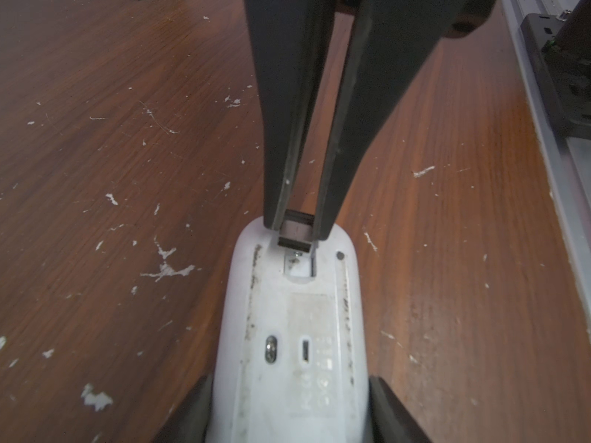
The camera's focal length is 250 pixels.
farther target (the spot at (x=348, y=103), the spot at (x=84, y=108)): spot at (x=84, y=108)
the spot at (x=266, y=353)–the spot at (x=412, y=17) distance (inches): 3.7
the spot at (x=52, y=224) observed depth (inches): 5.7
